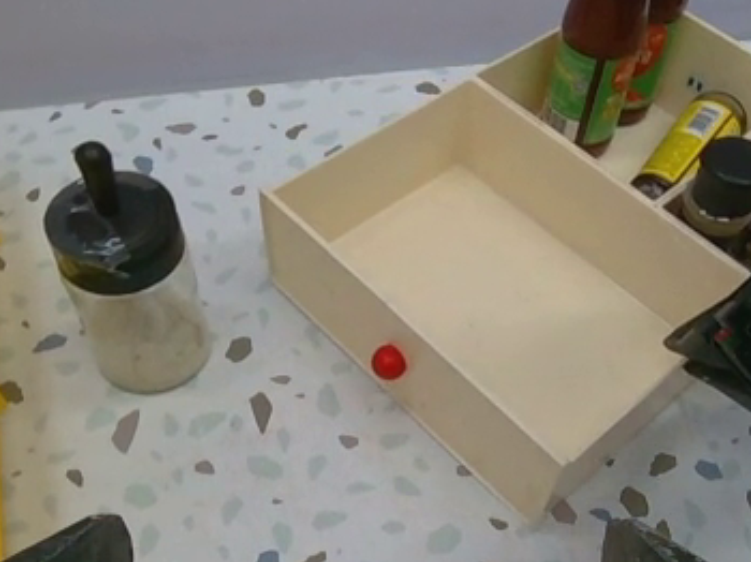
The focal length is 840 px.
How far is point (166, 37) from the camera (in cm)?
61.3
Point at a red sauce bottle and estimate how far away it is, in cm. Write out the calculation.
Pixel: (604, 16)
Endpoints: (570, 1), (647, 20)
Size in pixels = √((647 - 570)² + (20 - 1)²) = 79 px
Actual size ≈ 4.7 cm
Distance = focal length × actual size / size in pixels = 840 × 4.7 / 79 = 50.0 cm
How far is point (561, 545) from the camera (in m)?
0.438
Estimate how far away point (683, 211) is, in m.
0.471
